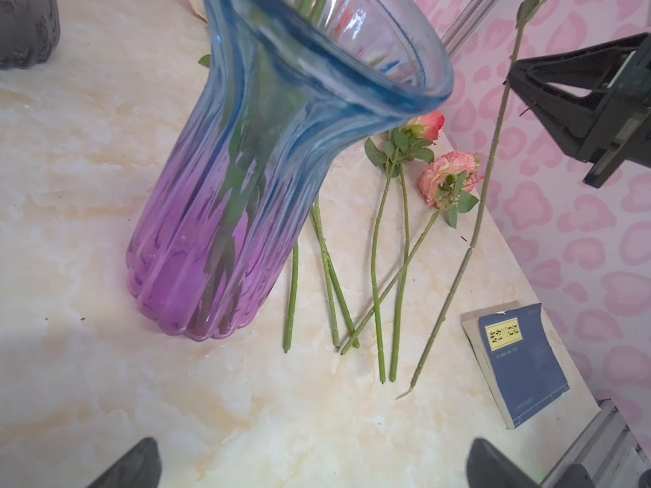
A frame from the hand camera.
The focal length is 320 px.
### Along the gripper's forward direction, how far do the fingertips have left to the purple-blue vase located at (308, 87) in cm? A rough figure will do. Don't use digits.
four centimetres

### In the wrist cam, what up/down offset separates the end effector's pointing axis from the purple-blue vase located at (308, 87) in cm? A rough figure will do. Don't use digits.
up nine centimetres

